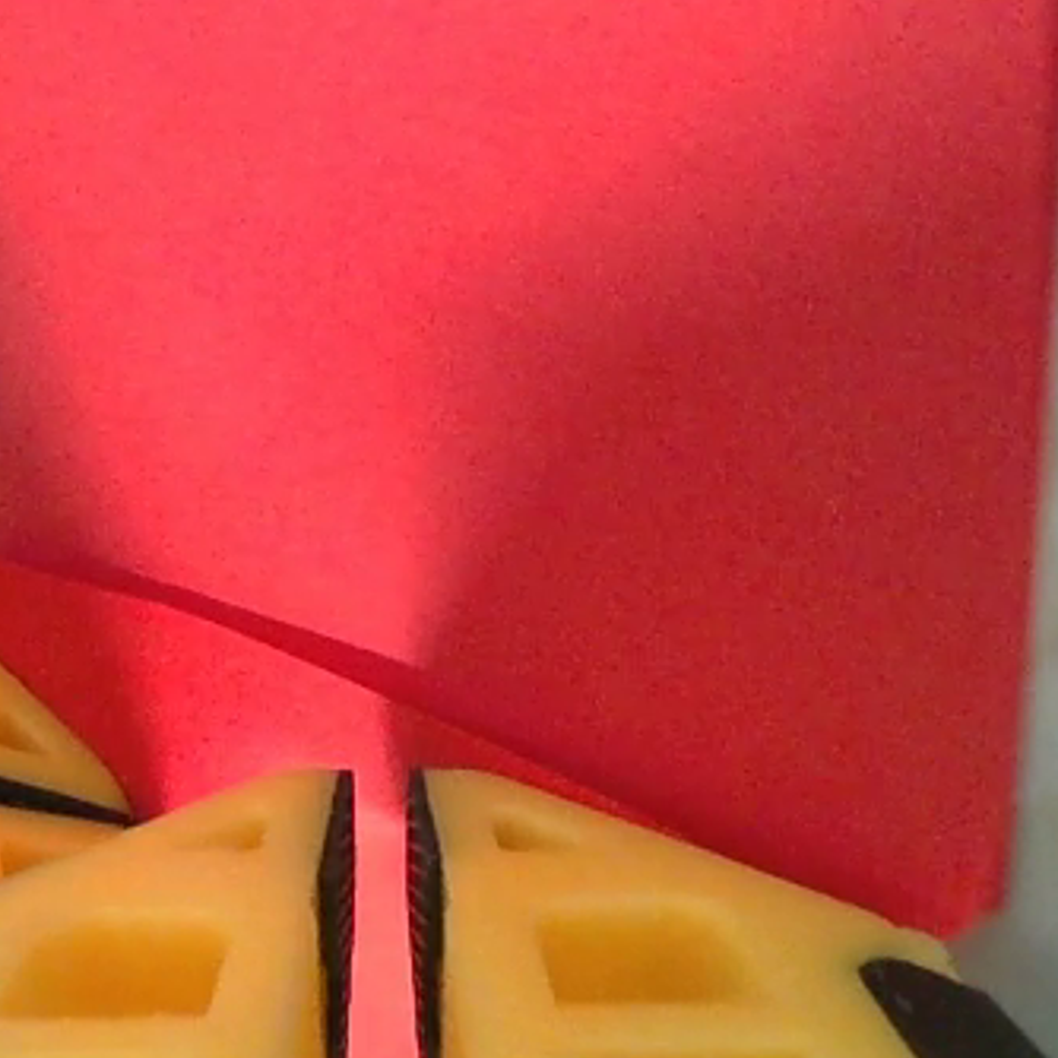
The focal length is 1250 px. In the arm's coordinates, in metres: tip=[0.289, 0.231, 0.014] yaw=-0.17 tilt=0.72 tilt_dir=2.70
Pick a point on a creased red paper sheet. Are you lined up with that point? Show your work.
Creased red paper sheet: at (473, 30)
Where the gripper would land, going straight down: (418, 805)
Error right in the picture ≈ 0.003 m
Error up in the picture ≈ 0.058 m
Picture right, in the arm's axes = (cos(yaw), sin(yaw)) = (cos(-0.17), sin(-0.17)) = (0.986, -0.169)
Picture up, in the arm's axes = (-sin(yaw), cos(yaw)) = (0.169, 0.986)
Move = error right * picture right + error up * picture up = 0.003 * (0.986, -0.169) + 0.058 * (0.169, 0.986) = (0.013, 0.057) m
New position = tip + move = (0.289, 0.231) + (0.013, 0.057) = (0.302, 0.288) m
Length of the move = sqrt(0.013^2 + 0.057^2) = 0.058 m
Lined up (within 0.02 m)? 0.058 >= 0.02, so no
